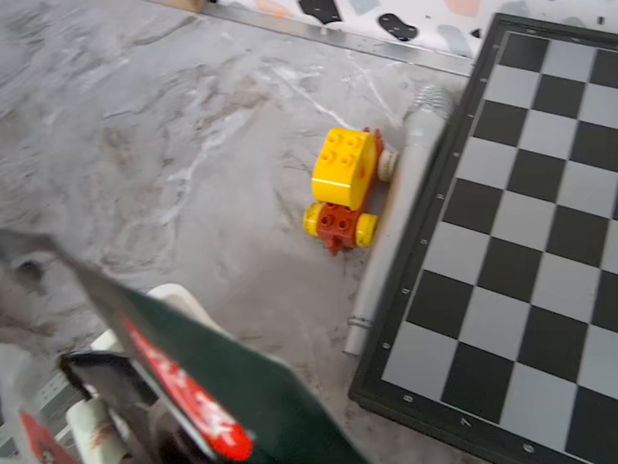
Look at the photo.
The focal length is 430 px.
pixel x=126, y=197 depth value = 47 centimetres
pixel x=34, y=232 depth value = 49 centimetres
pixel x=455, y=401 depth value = 25 centimetres
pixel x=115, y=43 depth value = 59 centimetres
